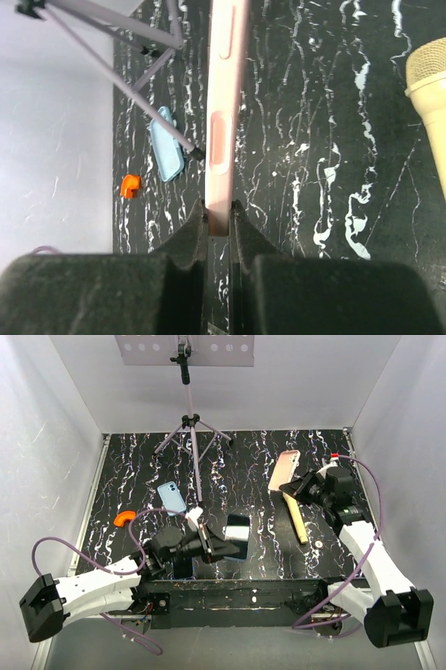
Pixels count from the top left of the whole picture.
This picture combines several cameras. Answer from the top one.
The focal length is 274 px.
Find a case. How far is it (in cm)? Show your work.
Pixel: (225, 104)
Edges: (207, 117), (237, 118)
Span in the image = sqrt((237 - 207)**2 + (118 - 117)**2) = 30 px
Physical span ~ 1.2 cm
Distance from the camera = focal length * physical span / span in the image = 274 * 1.2 / 30 = 11.0 cm
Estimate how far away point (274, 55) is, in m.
0.375
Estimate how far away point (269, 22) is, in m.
0.383
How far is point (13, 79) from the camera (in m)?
0.699
